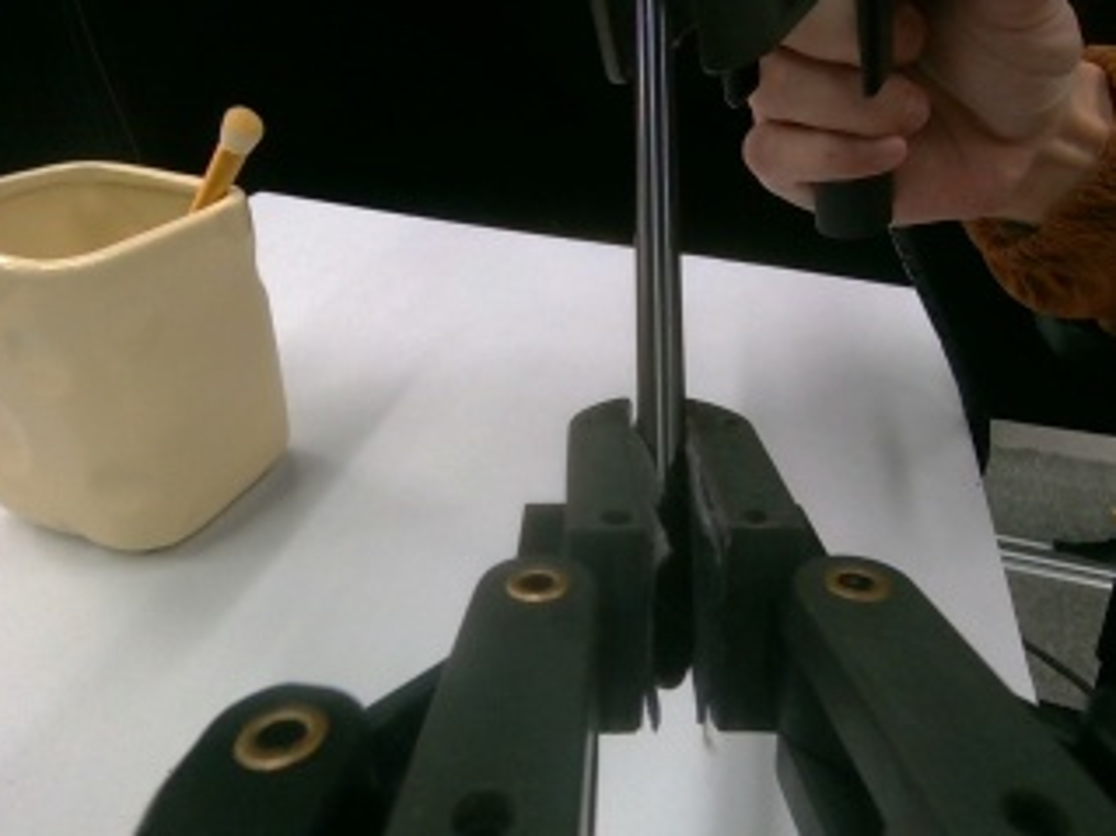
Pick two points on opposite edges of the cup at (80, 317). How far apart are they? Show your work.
Actual size ≈ 13.5 cm
Endpoints: (43, 170), (138, 547)
Size in pixels = √((138 − 43)² + (547 − 170)²) = 389 px
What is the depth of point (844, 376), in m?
0.397
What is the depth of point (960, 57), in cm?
20.9
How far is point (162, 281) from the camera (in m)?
0.224
